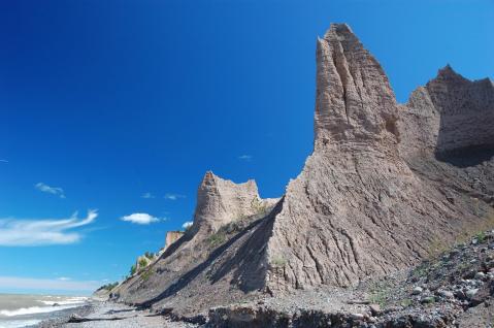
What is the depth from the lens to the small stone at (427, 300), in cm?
997.7
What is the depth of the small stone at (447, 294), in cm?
968.0
